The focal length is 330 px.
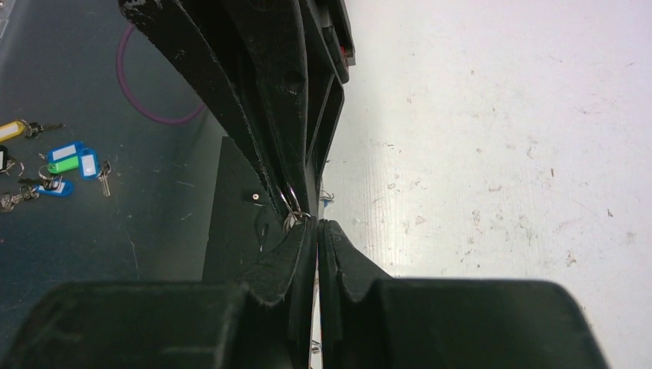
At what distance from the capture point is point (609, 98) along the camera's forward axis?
0.524m

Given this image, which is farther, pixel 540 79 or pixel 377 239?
pixel 540 79

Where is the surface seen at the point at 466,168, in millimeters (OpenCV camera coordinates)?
(205, -22, 478)

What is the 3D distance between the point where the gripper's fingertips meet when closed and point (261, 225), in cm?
30.0

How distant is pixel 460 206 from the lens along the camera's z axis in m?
0.460

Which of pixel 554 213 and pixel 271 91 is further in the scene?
pixel 554 213

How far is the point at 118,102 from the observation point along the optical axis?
19.36 inches

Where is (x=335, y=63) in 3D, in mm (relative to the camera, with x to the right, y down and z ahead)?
(6, -59, 162)

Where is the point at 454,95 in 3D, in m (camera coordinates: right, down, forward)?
(0.202, -0.137, 0.515)

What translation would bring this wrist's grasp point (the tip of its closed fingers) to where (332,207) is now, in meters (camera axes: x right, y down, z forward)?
(0.015, 0.014, 0.304)

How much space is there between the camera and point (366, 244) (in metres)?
0.439

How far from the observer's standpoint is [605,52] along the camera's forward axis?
55.1 centimetres

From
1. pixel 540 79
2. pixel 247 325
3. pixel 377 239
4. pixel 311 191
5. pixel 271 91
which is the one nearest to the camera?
pixel 247 325

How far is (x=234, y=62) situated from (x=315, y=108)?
0.045 metres

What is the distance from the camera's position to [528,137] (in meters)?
0.497

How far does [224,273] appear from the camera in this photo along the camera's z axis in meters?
0.419

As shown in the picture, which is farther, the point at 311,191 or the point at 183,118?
the point at 183,118

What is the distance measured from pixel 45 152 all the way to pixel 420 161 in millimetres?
531

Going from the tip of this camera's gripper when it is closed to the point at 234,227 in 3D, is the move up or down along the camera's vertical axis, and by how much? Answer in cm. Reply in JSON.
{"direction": "down", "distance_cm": 3.9}

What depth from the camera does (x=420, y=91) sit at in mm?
516

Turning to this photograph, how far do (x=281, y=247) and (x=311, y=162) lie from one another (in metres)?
0.070

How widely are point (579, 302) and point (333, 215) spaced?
1.105 feet

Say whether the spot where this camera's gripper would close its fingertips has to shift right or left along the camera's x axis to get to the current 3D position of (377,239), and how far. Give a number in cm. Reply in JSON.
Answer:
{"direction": "right", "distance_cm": 7.5}

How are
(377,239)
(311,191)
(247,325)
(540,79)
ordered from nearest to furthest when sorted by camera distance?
(247,325) < (311,191) < (377,239) < (540,79)

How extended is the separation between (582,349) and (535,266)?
0.490 m

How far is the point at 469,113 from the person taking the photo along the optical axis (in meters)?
0.506

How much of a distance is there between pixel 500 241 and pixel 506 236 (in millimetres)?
12
